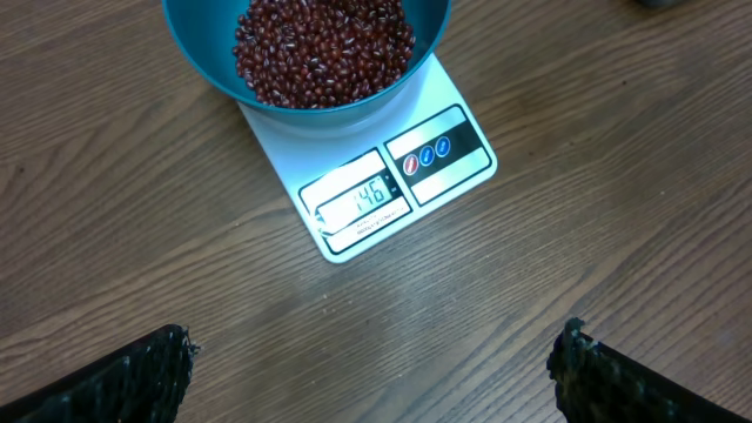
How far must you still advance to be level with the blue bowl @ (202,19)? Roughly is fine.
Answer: 205 millimetres
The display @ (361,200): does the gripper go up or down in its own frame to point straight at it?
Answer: Down
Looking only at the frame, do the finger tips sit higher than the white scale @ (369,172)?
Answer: No
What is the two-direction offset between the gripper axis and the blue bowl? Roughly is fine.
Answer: Left by 113 millimetres and up by 77 millimetres
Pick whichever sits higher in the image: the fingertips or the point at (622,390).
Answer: The fingertips
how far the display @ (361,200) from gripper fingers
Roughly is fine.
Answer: 196 millimetres
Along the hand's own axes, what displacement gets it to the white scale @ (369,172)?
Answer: Left by 6 millimetres, down by 27 millimetres and forward by 200 millimetres
